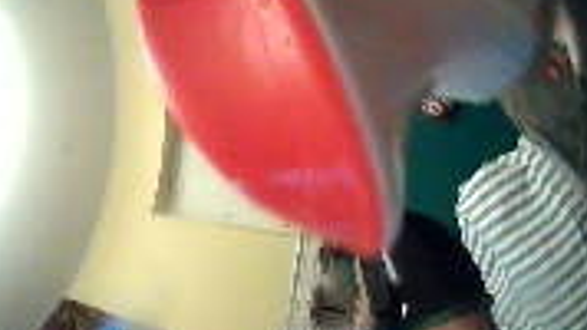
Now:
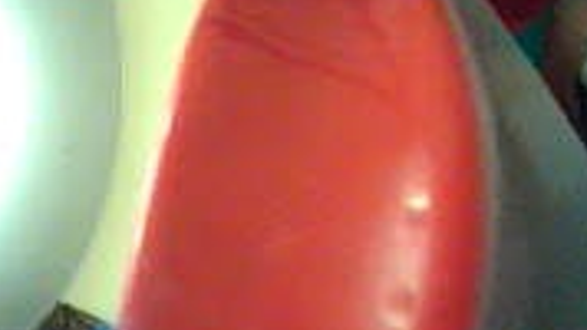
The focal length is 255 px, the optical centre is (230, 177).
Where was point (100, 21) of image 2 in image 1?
[91, 19]
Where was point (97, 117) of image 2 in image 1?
[93, 114]
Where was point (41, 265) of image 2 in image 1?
[44, 264]
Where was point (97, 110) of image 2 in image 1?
[92, 108]
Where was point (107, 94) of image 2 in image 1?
[101, 91]
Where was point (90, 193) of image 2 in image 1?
[90, 190]
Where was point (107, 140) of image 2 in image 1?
[104, 137]
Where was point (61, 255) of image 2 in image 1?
[63, 254]
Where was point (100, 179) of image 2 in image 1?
[99, 177]
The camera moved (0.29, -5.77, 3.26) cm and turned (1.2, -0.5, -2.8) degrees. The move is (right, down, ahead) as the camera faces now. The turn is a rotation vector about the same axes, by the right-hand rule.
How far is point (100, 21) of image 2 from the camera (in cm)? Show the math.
Same point in image 1: (91, 19)
Lens distortion: too large to triangulate
Depth by eye ≈ 276.8 cm
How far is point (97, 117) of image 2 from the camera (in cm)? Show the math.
Same point in image 1: (93, 114)
Lens distortion: too large to triangulate
Depth by eye ≈ 315.4 cm
